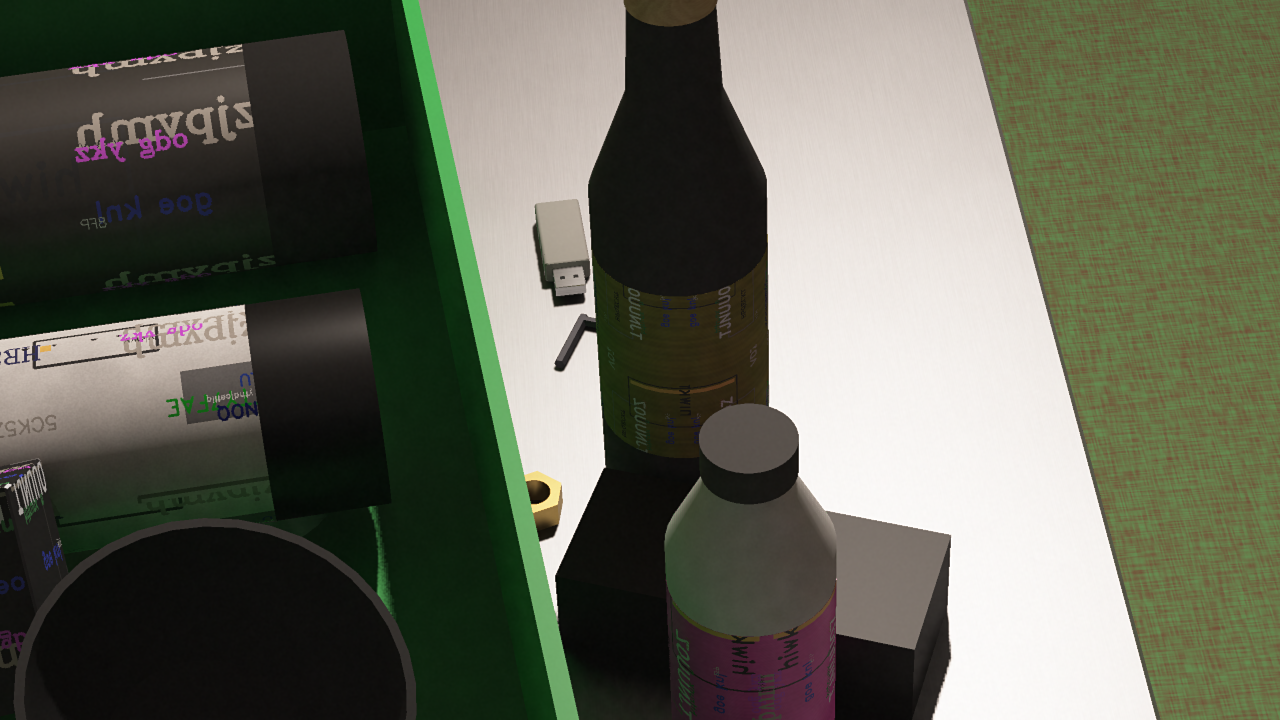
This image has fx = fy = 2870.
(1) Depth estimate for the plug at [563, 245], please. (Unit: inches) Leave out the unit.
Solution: 44.7
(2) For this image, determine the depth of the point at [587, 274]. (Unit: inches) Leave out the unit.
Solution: 44.7
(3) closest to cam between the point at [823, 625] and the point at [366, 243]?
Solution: point at [823, 625]
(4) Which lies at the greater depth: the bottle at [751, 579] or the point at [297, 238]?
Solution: point at [297, 238]
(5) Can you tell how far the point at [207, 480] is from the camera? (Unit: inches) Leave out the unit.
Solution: 37.9
